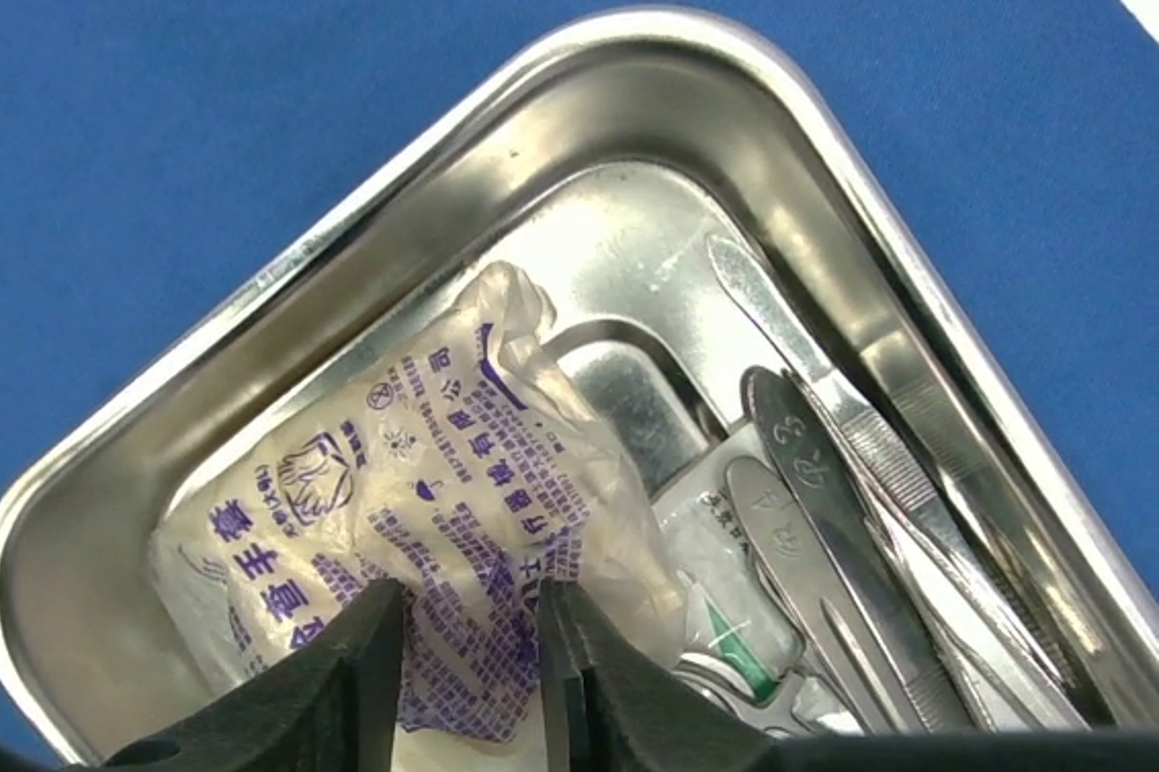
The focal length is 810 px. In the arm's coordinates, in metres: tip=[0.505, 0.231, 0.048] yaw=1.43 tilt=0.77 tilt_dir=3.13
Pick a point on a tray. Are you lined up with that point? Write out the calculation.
Tray: at (641, 134)
Where the gripper would land if it went straight down: (470, 594)
Error right in the picture ≈ 0.030 m
Error up in the picture ≈ 0.084 m
Picture right, in the arm's axes = (cos(yaw), sin(yaw)) = (cos(1.43), sin(1.43)) = (0.140, 0.990)
Picture up, in the arm's axes = (-sin(yaw), cos(yaw)) = (-0.990, 0.140)
Move = error right * picture right + error up * picture up = 0.030 * (0.140, 0.990) + 0.084 * (-0.990, 0.140) = (-0.079, 0.041) m
New position = tip + move = (0.505, 0.231) + (-0.079, 0.041) = (0.426, 0.272) m
Length of the move = sqrt((-0.079)^2 + 0.041^2) = 0.089 m
Lined up (within 0.02 m)? 0.089 >= 0.02, so no
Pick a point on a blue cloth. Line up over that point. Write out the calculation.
Blue cloth: at (74, 173)
Where the gripper would land if it went straight down: (470, 594)
Error right in the picture ≈ -0.085 m
Error up in the picture ≈ 0.083 m
Picture right, in the arm's axes = (cos(yaw), sin(yaw)) = (cos(1.43), sin(1.43)) = (0.140, 0.990)
Picture up, in the arm's axes = (-sin(yaw), cos(yaw)) = (-0.990, 0.140)
Move = error right * picture right + error up * picture up = -0.085 * (0.140, 0.990) + 0.083 * (-0.990, 0.140) = (-0.094, -0.073) m
New position = tip + move = (0.505, 0.231) + (-0.094, -0.073) = (0.411, 0.158) m
Length of the move = sqrt((-0.094)^2 + (-0.073)^2) = 0.119 m
Lined up already (within 0.02 m)? 0.119 >= 0.02, so no
